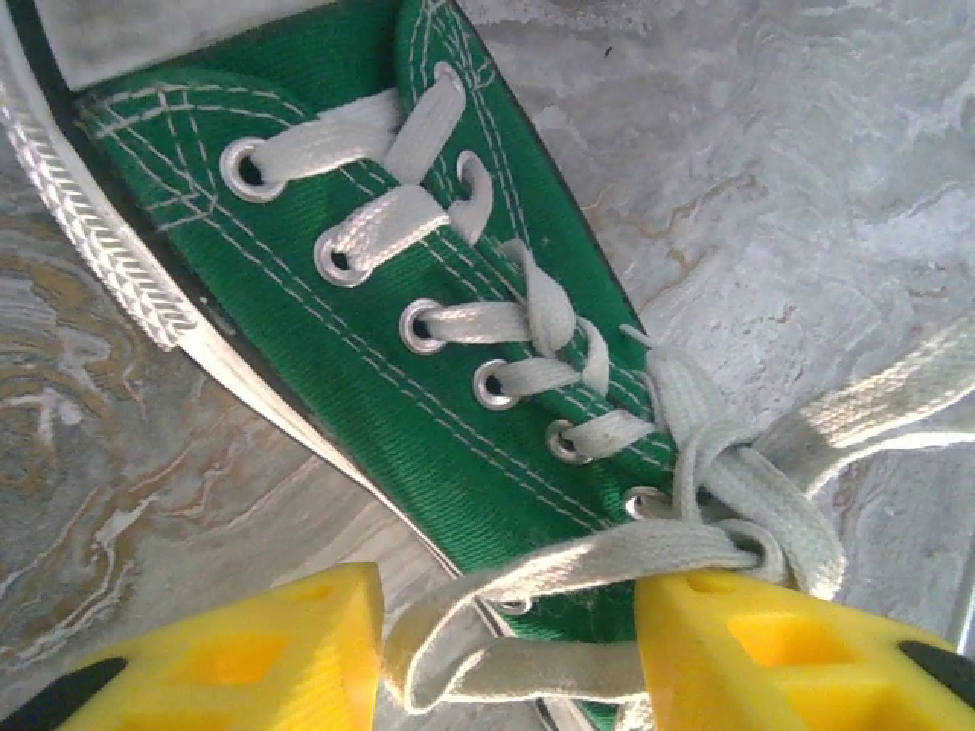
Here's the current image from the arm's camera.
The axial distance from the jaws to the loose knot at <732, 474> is 0.6 cm.
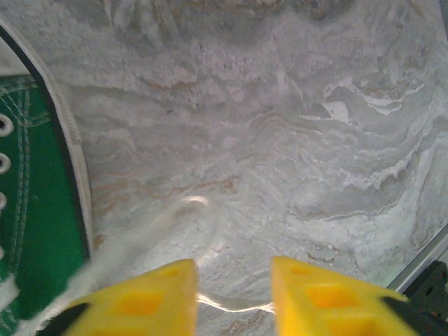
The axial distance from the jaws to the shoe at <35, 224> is 3.6 cm.
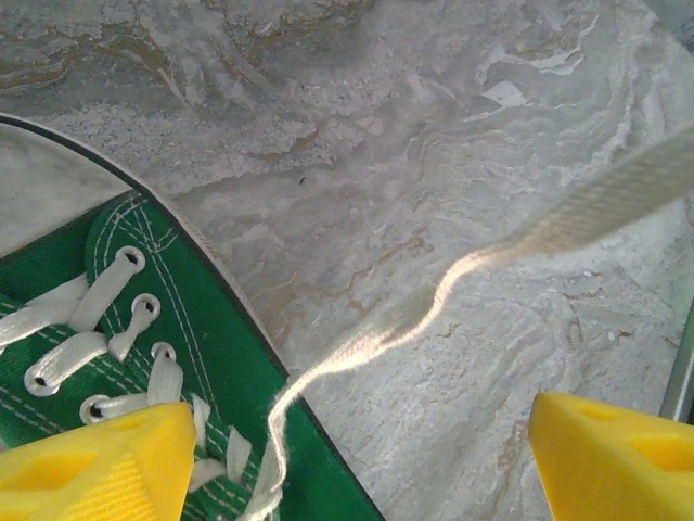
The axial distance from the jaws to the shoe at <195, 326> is 5.5 cm.
